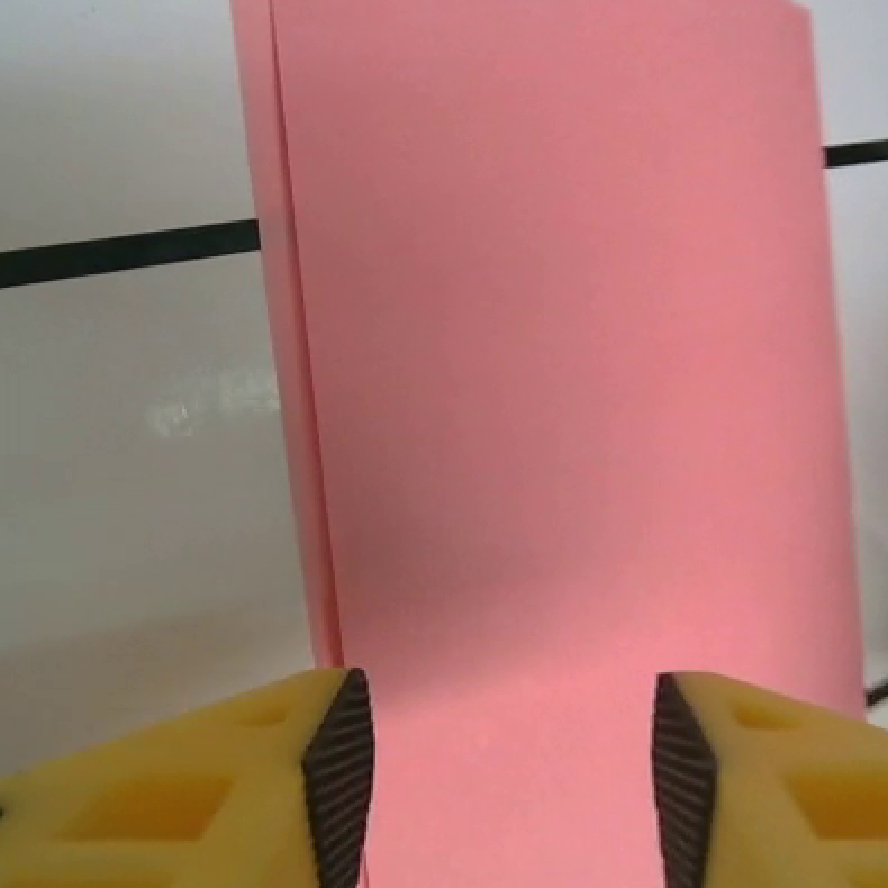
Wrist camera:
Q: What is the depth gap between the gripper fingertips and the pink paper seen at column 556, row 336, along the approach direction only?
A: around 5.3 cm
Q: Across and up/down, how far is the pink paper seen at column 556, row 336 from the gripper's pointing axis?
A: right: 0.7 cm, up: 2.0 cm
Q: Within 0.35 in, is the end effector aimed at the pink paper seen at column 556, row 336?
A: no
